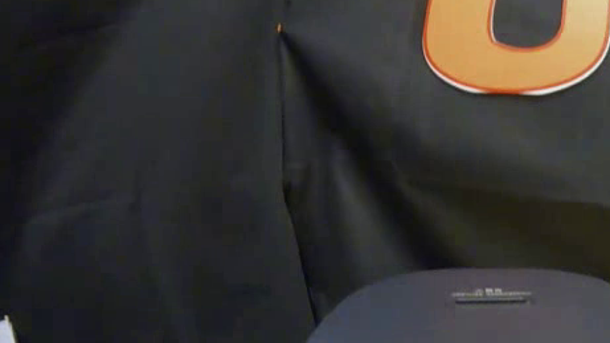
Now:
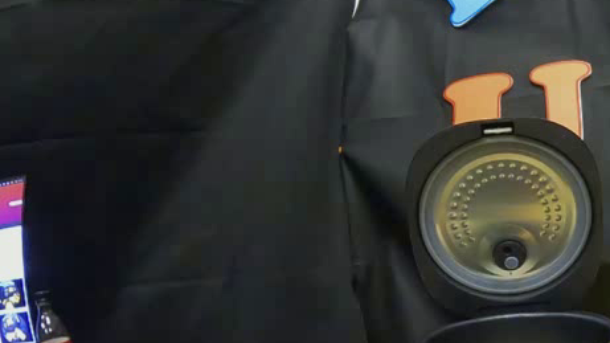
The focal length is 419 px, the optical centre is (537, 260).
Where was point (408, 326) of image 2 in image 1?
[351, 245]
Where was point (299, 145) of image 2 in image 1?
[230, 26]
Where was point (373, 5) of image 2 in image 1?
out of view
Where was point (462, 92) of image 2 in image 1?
out of view
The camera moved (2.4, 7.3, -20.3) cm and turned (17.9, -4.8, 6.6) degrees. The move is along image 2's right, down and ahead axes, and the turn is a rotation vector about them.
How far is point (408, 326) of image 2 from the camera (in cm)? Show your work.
Match in image 1: (351, 245)
Lens distortion: too large to triangulate
Depth by eye ≈ 91.5 cm
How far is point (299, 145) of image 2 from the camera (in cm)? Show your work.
Match in image 1: (230, 26)
Lens distortion: too large to triangulate
Depth by eye ≈ 80.0 cm
